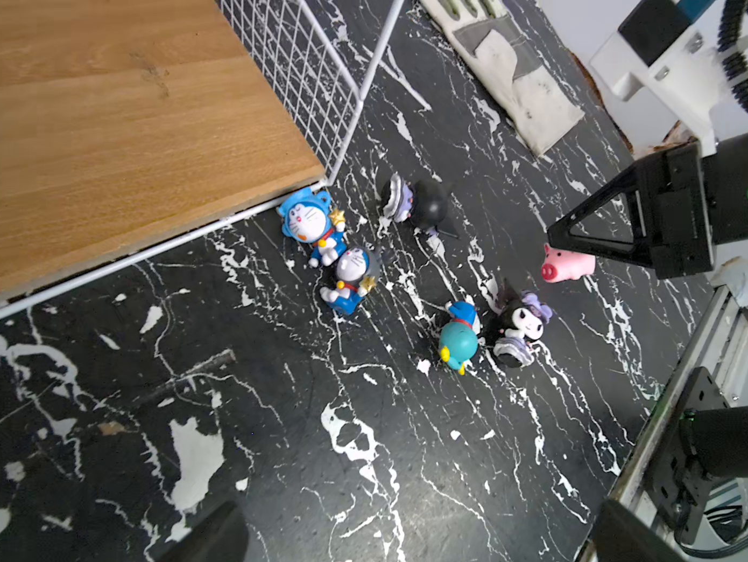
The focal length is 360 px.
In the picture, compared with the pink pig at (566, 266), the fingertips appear lower.
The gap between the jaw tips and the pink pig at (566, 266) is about 23.4 centimeters.
